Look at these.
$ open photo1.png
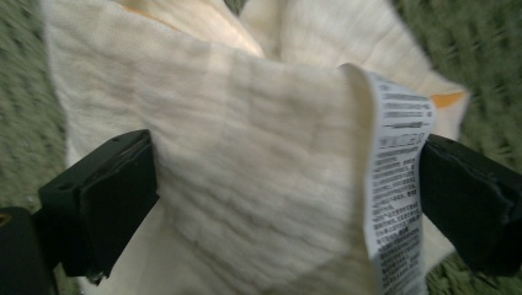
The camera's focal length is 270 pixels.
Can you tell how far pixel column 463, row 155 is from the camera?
~7.7 centimetres
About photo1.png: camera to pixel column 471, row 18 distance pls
~10.9 centimetres
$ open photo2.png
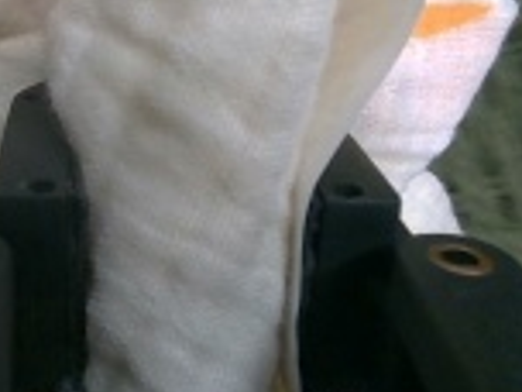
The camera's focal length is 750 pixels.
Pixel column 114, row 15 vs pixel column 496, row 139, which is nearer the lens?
pixel column 114, row 15
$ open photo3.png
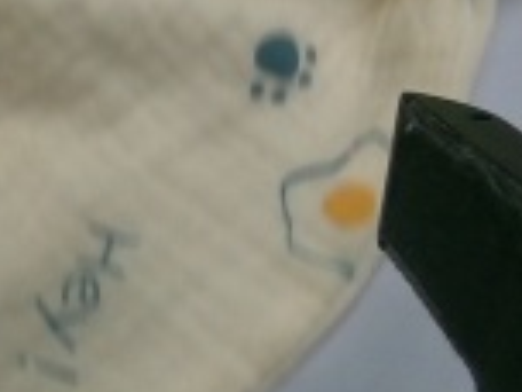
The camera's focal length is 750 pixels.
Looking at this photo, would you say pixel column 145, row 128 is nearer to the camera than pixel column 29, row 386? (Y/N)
N
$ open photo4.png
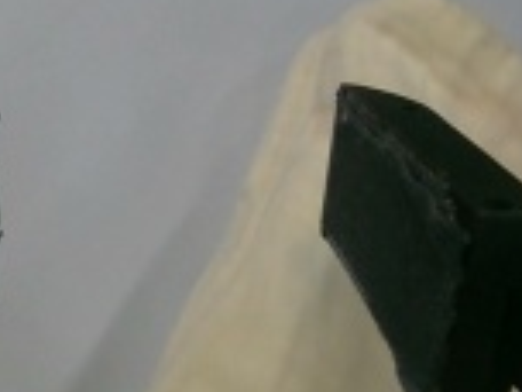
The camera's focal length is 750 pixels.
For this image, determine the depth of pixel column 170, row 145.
~18.9 centimetres
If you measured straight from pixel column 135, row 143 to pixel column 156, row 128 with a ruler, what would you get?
~0.7 centimetres
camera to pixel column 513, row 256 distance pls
~8.2 centimetres
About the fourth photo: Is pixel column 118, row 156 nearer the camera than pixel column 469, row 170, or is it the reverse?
pixel column 469, row 170
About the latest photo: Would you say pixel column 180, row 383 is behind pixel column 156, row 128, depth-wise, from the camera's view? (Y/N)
N
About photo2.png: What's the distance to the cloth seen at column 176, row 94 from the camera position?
~8.6 centimetres
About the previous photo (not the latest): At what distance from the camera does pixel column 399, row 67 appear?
~17.5 centimetres
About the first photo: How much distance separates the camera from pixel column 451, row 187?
~7.7 centimetres
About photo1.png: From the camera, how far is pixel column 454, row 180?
~7.5 centimetres
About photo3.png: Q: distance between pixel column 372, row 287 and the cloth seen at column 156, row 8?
~7.0 centimetres
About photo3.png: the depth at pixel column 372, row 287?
~14.3 centimetres
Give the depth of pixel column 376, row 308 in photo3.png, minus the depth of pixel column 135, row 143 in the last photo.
-3.9 centimetres
